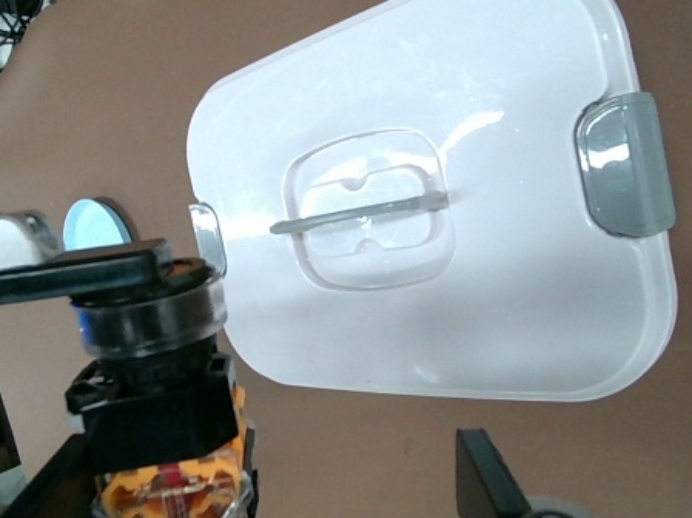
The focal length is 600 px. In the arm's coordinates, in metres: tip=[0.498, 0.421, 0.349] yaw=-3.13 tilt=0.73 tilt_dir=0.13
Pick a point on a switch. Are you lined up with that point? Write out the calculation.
Switch: at (165, 444)
Going straight down, the gripper lands at: (545, 281)
Gap right in the picture ≈ -0.014 m
Gap up in the picture ≈ 0.006 m, after correcting for the viewing angle (in raw pixels, the point is below the landing spot)
Picture right, in the arm's axes = (cos(yaw), sin(yaw)) = (cos(-3.13), sin(-3.13)) = (-1.000, -0.012)
Picture up, in the arm's axes = (-sin(yaw), cos(yaw)) = (0.012, -1.000)
Move = gap right · picture right + gap up · picture up = -0.014 · (-1.000, -0.012) + 0.006 · (0.012, -1.000) = (0.014, -0.006) m
New position = tip + move = (0.498, 0.421) + (0.014, -0.006) = (0.512, 0.415) m
Distance to move = √(0.014² + (-0.006)²) = 0.015 m
Lined up (within 0.02 m)? 0.015 < 0.02, so yes
